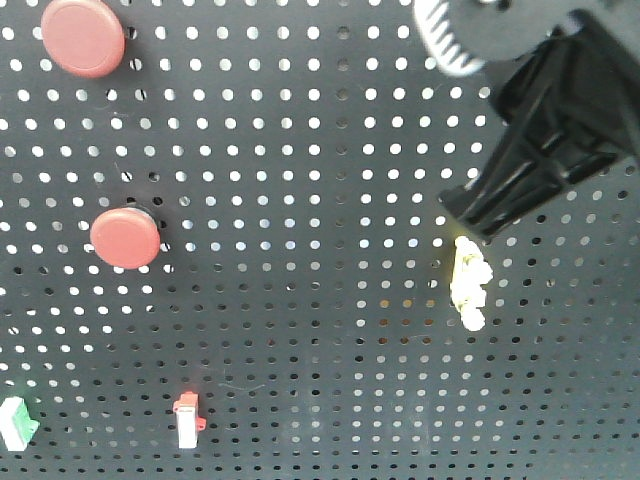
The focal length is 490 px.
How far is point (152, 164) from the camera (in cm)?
28.8
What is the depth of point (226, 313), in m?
0.336
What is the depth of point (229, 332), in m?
0.344
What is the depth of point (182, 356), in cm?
35.1
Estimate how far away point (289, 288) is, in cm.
32.9
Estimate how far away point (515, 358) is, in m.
0.361
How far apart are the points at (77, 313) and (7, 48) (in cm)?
16.8
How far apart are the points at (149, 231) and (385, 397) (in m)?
0.213
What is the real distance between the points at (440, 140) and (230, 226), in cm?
13.7
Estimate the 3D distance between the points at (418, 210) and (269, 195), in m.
0.092
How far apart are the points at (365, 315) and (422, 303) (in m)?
0.040
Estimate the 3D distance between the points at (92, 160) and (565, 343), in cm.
33.9
